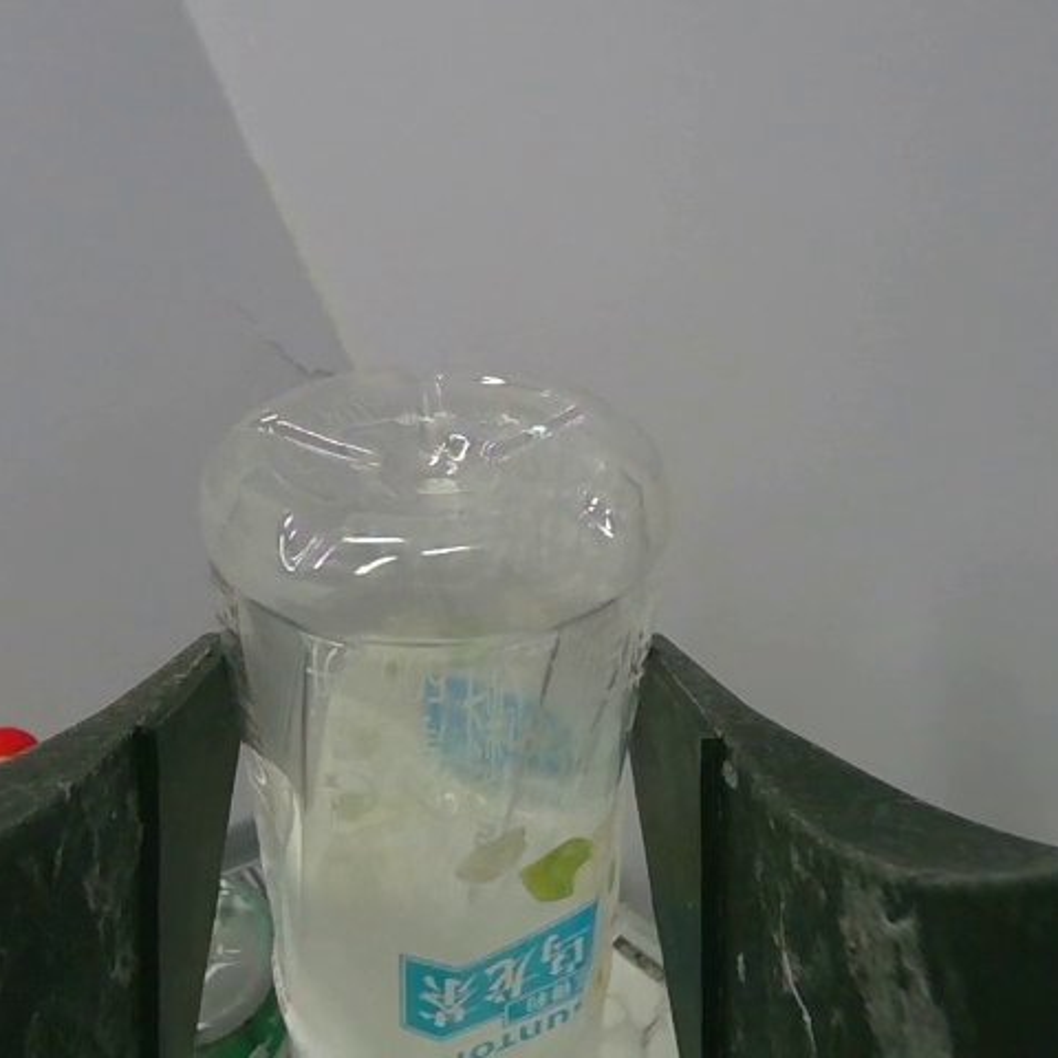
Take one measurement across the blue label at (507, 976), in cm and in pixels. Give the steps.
Physical size ≈ 3.0 cm
Edge pixels: (401, 1006), (595, 952)
Size in pixels = sqrt((595 - 401)^2 + (1006 - 952)^2) = 201 px
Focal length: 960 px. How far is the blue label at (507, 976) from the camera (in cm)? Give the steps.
Distance = focal length * physical size / size in pixels = 960 * 3.0 / 201 = 14.3 cm
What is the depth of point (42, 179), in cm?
39.0
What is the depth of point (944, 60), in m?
0.209
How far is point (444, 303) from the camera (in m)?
0.405
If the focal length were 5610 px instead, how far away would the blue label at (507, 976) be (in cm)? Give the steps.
Distance = focal length * physical size / size in pixels = 5610 * 3.0 / 201 = 83.7 cm
